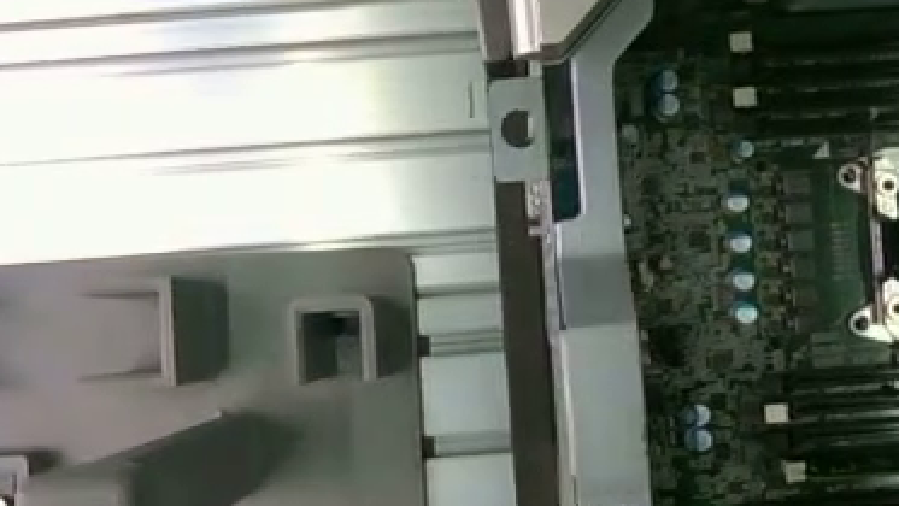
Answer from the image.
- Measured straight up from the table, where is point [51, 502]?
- Roughly 14.5 centimeters
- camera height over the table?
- Roughly 37.5 centimeters
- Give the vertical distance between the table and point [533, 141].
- Roughly 15.1 centimeters
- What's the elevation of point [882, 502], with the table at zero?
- Roughly 1.9 centimeters
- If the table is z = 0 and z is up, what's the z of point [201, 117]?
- Roughly 0.0 centimeters
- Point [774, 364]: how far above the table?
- Roughly 1.6 centimeters
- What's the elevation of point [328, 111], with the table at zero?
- Roughly 0.0 centimeters
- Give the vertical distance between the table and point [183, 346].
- Roughly 3.7 centimeters
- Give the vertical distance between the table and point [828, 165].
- Roughly 1.7 centimeters
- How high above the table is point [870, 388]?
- Roughly 1.8 centimeters
